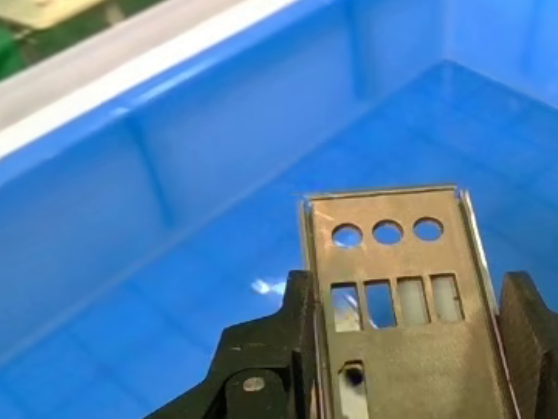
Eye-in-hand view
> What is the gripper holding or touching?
A flat metallic piece with cutouts
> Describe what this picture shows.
A robot's gripper is over a blue plastic bin, with a metallic piece that has round and rectangular holes between its dark jaws.
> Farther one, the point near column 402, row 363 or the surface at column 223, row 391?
The point near column 402, row 363.
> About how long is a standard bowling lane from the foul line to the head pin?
About 18 metres (60 feet)
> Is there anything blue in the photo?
Yes, there is something blue in the photo.
